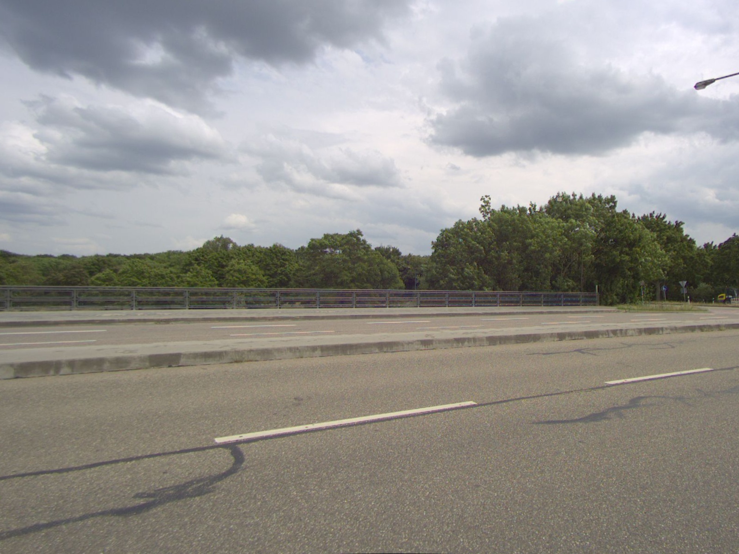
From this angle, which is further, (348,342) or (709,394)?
(348,342)

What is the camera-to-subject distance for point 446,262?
34138 millimetres

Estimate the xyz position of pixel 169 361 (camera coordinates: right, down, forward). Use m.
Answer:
(-3.08, 1.25, 7.23)

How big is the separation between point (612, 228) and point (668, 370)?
1288 inches

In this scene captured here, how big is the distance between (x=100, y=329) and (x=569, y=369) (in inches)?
532

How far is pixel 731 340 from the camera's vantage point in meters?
11.3

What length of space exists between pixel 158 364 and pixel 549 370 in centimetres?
625

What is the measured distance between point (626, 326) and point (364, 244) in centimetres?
6091

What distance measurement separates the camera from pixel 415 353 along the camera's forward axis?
28.6 ft

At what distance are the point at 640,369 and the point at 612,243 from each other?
34.6 metres

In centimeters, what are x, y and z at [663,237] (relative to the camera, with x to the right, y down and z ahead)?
(4847, -626, 7193)

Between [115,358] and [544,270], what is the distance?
111ft

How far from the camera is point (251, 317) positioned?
19836 millimetres

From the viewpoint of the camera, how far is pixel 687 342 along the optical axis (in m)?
10.7

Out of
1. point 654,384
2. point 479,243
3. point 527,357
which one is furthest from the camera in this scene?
point 479,243

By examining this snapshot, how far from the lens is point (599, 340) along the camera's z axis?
35.3 ft

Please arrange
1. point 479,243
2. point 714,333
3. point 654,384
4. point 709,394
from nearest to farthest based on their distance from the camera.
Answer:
point 709,394
point 654,384
point 714,333
point 479,243

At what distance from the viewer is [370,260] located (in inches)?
3016

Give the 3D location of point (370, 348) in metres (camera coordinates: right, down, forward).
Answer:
(0.02, 1.34, 8.82)

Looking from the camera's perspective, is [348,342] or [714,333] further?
[714,333]

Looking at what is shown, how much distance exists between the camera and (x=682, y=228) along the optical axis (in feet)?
231

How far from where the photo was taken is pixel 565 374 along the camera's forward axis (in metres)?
7.12

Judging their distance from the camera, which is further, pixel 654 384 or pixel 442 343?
pixel 442 343
